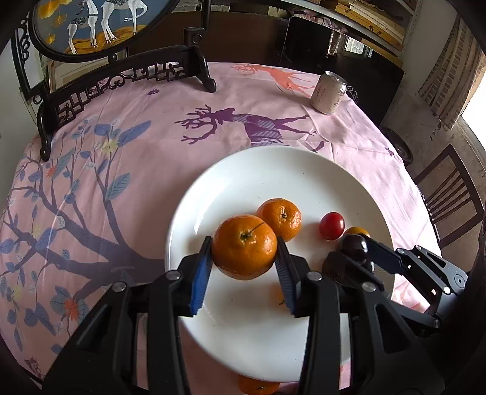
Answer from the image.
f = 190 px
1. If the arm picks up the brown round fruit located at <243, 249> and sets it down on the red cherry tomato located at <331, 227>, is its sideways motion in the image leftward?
no
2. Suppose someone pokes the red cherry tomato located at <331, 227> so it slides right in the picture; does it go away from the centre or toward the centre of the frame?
away from the centre
